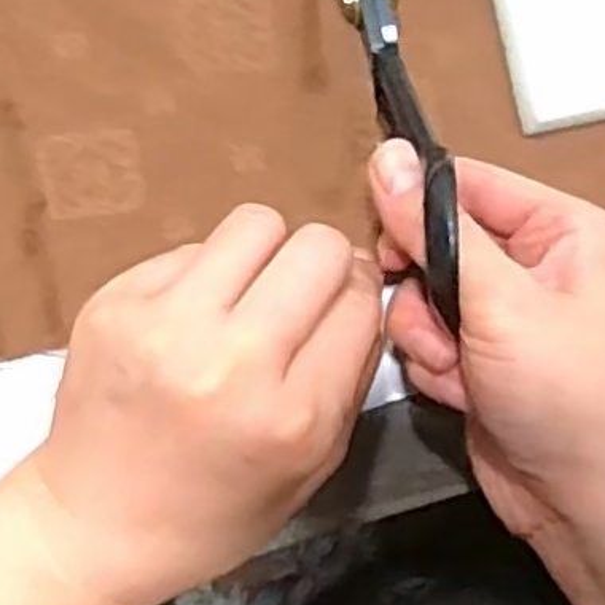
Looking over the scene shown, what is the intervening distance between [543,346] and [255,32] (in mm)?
153

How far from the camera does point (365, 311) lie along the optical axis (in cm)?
27.9

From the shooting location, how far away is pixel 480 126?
358 millimetres

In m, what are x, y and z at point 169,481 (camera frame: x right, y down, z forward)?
(-0.035, 0.047, 0.262)

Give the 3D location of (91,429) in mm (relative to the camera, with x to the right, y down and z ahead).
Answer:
(-58, 35, 275)

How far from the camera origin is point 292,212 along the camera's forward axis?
344mm

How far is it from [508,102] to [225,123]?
0.106 metres

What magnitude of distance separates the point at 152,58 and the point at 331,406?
0.484ft

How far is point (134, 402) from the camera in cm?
26.2

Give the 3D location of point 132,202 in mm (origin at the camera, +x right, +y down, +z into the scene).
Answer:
(-58, -34, 339)

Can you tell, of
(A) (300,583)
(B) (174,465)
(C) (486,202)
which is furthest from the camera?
(A) (300,583)

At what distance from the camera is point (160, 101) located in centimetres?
33.6

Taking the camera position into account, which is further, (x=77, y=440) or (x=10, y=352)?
(x=10, y=352)

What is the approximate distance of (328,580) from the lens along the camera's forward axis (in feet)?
1.637

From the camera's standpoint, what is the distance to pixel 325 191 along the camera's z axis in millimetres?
343

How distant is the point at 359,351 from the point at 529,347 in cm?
4.6

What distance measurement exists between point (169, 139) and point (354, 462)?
130mm

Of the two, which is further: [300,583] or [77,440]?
[300,583]

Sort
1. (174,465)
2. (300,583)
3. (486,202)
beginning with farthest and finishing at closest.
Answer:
(300,583), (486,202), (174,465)

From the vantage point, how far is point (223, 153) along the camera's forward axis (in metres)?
0.341

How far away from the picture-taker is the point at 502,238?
0.315m

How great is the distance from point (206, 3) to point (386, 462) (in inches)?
6.76
